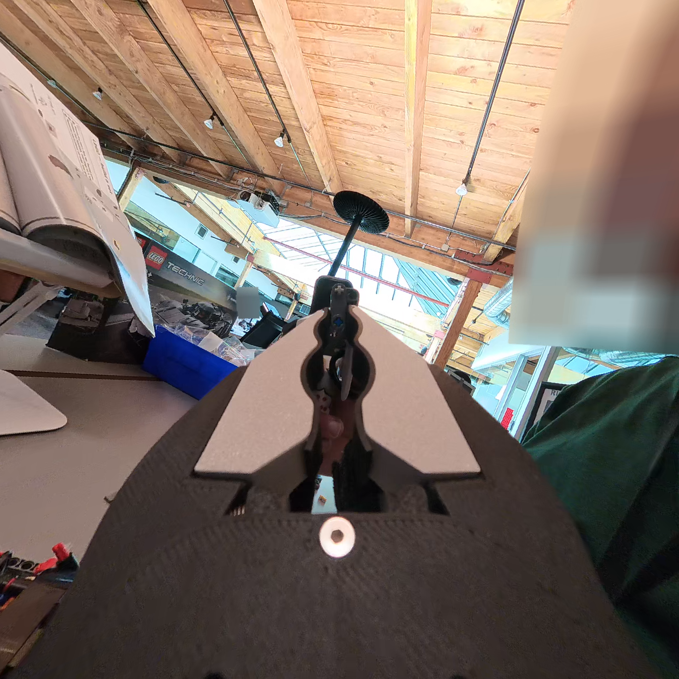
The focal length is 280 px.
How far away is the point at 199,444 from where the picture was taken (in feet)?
0.227

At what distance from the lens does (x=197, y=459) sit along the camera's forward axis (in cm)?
6.6

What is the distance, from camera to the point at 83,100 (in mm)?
4955

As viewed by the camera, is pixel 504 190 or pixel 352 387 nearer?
pixel 352 387

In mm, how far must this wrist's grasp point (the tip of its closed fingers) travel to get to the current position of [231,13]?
3967

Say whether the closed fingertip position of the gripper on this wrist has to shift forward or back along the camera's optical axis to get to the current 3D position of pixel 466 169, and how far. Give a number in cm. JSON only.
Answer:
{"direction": "forward", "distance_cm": 304.5}

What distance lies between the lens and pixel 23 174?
263mm

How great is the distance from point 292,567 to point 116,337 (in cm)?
68.4

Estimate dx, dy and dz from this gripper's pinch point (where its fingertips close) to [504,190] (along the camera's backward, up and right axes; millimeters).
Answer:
(-3071, 1671, 1870)

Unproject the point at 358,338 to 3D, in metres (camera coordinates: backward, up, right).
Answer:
(-0.108, 0.000, 0.007)

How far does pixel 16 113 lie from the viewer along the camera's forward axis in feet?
0.920

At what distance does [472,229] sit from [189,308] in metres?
4.385

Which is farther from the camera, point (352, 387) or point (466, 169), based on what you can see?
point (466, 169)

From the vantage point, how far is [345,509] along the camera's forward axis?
194 millimetres

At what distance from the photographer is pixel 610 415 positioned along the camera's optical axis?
0.988 feet

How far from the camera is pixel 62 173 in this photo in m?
0.288

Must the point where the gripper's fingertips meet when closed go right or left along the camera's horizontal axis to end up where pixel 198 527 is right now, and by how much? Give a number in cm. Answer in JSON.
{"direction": "left", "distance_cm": 2.7}

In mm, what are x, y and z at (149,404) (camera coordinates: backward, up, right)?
(-480, -110, -320)

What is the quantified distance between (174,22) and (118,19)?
1269 millimetres

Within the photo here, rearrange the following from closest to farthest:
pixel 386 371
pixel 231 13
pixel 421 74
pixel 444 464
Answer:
pixel 444 464 → pixel 386 371 → pixel 421 74 → pixel 231 13

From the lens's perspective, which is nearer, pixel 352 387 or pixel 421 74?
pixel 352 387

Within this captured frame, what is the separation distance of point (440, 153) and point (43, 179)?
370.9 centimetres

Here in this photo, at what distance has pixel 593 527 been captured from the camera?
22.6 cm

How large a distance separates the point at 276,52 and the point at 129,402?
3.340 metres

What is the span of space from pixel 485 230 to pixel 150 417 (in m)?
4.591

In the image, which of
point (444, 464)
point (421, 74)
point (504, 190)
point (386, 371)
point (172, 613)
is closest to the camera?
point (172, 613)

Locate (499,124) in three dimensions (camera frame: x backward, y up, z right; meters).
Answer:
(-2.562, 1.935, 1.439)
